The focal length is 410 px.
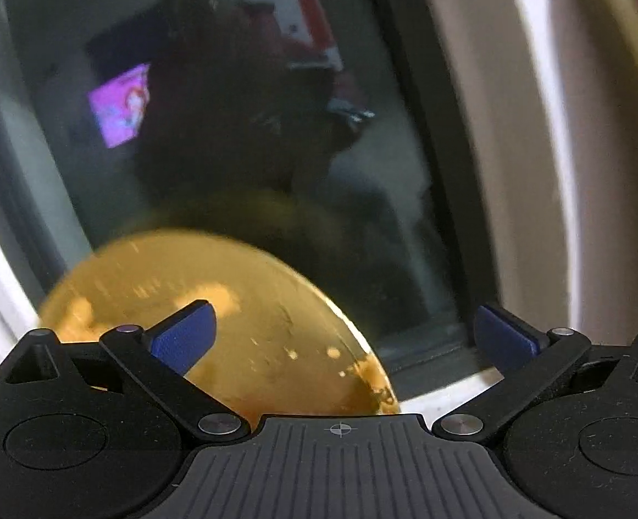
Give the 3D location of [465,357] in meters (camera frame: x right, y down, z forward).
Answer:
(0.156, 0.108, 0.416)

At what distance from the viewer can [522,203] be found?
29.9 cm

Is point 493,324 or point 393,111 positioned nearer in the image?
point 493,324

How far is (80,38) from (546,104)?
374 mm

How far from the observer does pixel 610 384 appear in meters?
0.061

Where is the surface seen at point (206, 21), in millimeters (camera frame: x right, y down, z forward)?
(-95, -188, 282)

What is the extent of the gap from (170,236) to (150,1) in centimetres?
19.7

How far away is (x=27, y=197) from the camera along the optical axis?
33.7 centimetres

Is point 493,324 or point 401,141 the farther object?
point 401,141

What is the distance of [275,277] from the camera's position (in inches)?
11.15

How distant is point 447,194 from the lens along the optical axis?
34.2cm

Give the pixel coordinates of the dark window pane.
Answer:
(205, 113)

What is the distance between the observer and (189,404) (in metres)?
0.067

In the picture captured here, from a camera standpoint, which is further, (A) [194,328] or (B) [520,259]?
(B) [520,259]

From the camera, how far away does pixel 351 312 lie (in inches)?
15.78

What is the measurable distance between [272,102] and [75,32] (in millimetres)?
199

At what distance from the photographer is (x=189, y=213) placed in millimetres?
355

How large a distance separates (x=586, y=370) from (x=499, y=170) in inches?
10.69
